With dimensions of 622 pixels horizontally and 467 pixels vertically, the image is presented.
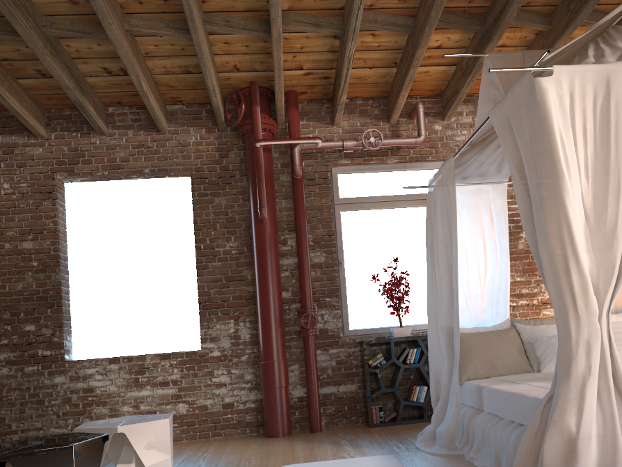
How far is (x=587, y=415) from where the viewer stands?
8.55 ft

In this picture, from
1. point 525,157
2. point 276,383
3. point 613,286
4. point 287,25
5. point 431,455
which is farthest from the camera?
point 276,383

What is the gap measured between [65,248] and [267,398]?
2570 millimetres

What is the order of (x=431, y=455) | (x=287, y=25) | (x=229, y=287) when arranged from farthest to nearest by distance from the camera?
1. (x=229, y=287)
2. (x=287, y=25)
3. (x=431, y=455)

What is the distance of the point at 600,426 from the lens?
2661 mm

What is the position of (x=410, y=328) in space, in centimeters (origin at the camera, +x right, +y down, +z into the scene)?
(98, 93, 593)

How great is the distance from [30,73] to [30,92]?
1.29ft

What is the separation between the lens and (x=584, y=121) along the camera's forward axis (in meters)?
2.93

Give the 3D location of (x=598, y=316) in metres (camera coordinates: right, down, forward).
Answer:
(1.37, 0.39, 2.80)

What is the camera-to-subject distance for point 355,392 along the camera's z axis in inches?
239

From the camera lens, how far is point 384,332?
20.5ft

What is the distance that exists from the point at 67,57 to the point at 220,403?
336 centimetres

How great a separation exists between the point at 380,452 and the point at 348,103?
12.1 feet

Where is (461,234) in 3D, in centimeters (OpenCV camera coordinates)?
(126, 0, 510)

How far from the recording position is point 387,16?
511 centimetres

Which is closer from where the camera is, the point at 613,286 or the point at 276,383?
the point at 613,286

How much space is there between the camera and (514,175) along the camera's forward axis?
330cm

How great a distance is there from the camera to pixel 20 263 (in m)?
6.18

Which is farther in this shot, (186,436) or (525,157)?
(186,436)

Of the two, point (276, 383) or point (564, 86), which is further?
point (276, 383)

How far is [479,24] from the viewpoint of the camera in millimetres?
5188

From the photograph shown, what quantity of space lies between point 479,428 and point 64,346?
413cm

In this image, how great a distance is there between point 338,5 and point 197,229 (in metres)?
2.56
